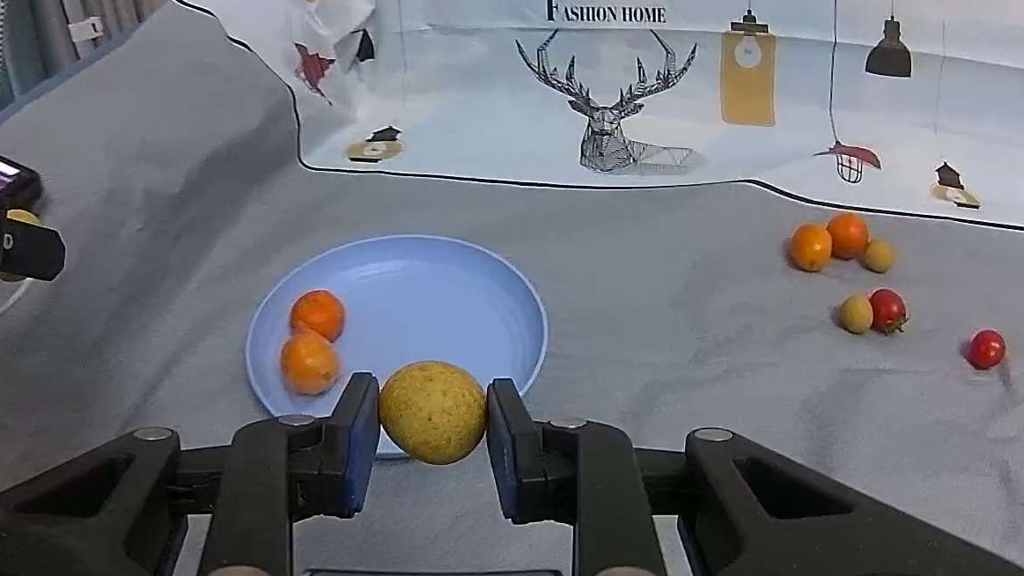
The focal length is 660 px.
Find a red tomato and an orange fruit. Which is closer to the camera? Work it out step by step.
Red tomato: pixel (986, 347), depth ≈ 35.9 cm
Orange fruit: pixel (316, 311), depth ≈ 44.4 cm
Compare the depths: 35.9 < 44.4
Answer: red tomato
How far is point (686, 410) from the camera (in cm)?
38.4
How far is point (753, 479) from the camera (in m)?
0.081
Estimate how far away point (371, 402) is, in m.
0.127
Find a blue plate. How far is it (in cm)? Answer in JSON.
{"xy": [419, 299], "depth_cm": 47.9}
